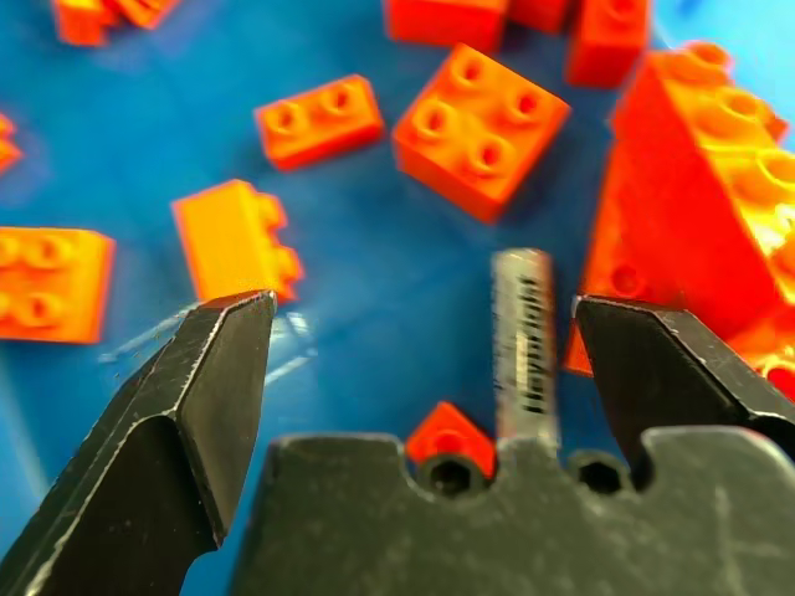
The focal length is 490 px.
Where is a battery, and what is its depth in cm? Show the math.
Location: (522, 342)
Endpoints: (493, 354), (554, 352)
Apparent span = sqrt((554 - 493)^2 + (354 - 352)^2) = 61 px
Real span: about 1.5 cm
Distance = focal length * real span / apparent span = 490 * 1.5 / 61 = 12.0 cm
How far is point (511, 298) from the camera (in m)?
0.122
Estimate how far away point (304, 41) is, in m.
0.154
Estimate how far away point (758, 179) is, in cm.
8.4
